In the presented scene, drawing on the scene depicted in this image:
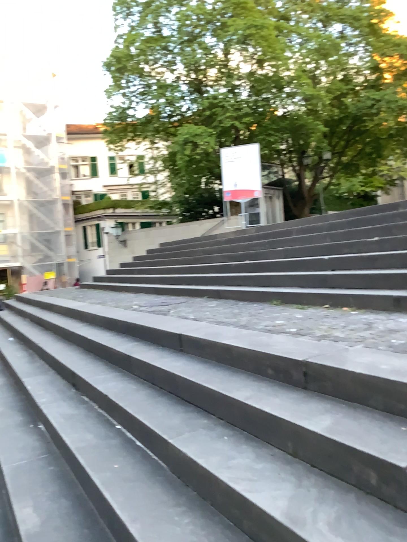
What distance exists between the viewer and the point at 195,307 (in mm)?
4680

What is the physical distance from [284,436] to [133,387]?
1436 mm

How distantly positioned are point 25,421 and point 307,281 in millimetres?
2980

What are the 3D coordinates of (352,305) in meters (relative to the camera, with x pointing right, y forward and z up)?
(1.28, 3.85, -0.34)

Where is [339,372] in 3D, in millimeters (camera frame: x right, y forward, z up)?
(606, 1985, -478)

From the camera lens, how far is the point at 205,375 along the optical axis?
2676 millimetres

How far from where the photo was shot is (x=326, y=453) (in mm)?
1624

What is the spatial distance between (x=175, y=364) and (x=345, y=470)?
164 cm

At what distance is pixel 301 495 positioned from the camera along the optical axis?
4.93 feet

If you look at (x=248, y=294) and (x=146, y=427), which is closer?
(x=146, y=427)

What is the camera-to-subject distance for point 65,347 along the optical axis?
4.81 meters

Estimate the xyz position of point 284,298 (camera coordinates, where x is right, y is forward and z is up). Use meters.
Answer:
(0.83, 4.53, -0.34)

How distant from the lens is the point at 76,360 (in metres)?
4.20

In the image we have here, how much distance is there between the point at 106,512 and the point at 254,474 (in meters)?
0.77

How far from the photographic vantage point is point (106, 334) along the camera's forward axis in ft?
14.5

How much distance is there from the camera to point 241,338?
9.32 feet

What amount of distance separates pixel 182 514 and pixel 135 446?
0.72 meters

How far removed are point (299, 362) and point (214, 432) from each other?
527 mm

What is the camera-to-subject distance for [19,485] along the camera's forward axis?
242 cm
